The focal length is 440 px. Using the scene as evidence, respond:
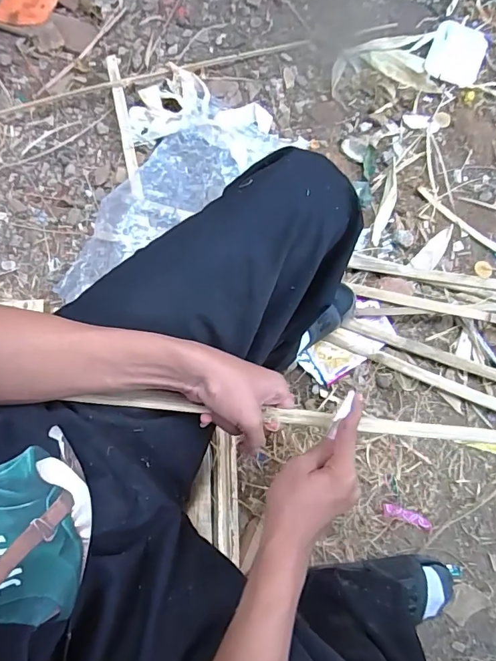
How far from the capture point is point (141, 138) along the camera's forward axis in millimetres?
1014

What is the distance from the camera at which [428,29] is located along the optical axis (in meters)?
1.105

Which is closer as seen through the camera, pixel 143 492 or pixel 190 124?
pixel 143 492

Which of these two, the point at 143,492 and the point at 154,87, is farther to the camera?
the point at 154,87

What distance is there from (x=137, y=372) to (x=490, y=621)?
75.2cm

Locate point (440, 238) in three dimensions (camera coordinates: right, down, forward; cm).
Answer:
(39.9, -18.8, 93.4)

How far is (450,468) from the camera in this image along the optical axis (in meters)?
0.790

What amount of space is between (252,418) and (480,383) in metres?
0.627

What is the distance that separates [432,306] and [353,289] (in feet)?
0.494

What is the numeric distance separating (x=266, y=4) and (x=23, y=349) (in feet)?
3.812

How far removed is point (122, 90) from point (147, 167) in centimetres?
22.6

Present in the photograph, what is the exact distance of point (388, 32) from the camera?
43.44 inches

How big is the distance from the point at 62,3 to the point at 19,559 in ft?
4.302

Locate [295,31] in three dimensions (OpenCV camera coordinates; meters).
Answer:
(0.116, -0.715, 1.134)

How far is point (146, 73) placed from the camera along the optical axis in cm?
108.0

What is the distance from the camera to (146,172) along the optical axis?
978 mm

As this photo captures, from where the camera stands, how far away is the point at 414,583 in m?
0.672

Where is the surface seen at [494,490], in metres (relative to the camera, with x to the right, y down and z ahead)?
(0.446, 0.290, 0.775)

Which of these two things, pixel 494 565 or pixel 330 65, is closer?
pixel 494 565

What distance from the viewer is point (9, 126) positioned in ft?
3.464

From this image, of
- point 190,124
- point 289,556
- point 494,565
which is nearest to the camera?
point 289,556

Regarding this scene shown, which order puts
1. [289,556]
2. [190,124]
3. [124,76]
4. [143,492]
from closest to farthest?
[289,556], [143,492], [190,124], [124,76]

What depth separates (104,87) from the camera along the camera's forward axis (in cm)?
107.2
